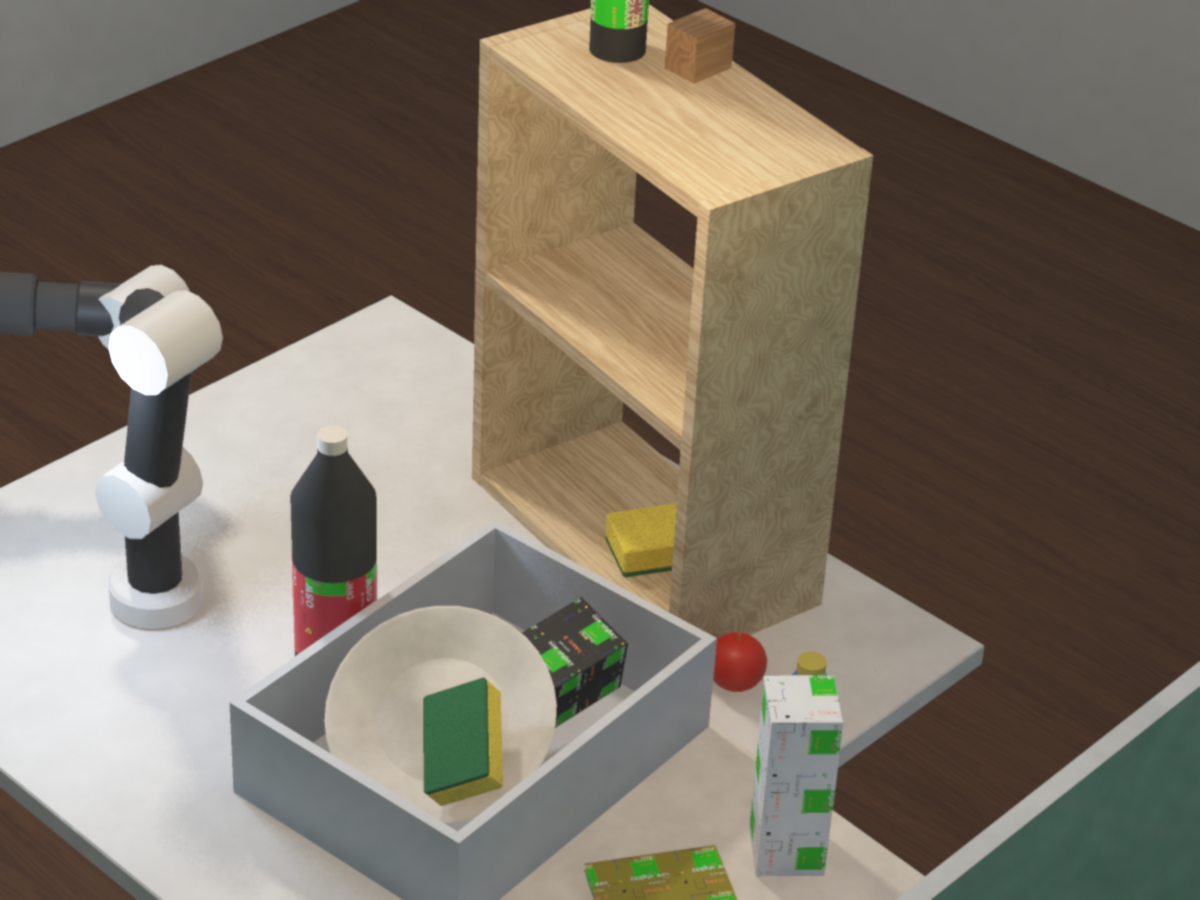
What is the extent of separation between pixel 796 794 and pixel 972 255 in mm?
2523

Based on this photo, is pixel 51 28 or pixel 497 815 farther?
pixel 51 28

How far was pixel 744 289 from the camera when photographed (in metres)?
2.77

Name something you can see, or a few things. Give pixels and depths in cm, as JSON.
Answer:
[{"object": "bottle", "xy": [331, 541], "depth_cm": 282.9}, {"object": "plate", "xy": [425, 666], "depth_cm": 281.2}]

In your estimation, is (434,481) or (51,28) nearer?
(434,481)

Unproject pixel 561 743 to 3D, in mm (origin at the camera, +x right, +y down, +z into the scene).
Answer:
(-40, 304, 2904)

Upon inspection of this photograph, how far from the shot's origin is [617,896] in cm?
271.7

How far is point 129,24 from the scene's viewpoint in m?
5.35

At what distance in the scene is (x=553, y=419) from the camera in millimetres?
3282

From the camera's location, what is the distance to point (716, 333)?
9.114 ft

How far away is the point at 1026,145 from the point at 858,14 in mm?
447

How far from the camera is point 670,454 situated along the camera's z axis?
4539 mm

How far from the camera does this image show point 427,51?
18.453 feet

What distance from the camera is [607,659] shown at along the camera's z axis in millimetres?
2830

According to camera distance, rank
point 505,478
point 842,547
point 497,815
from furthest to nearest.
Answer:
point 842,547 > point 505,478 > point 497,815

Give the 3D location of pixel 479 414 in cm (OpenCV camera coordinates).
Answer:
(-13.8, -4.1, 321.0)

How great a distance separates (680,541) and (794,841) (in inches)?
14.09

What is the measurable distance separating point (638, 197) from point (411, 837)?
2.68 m
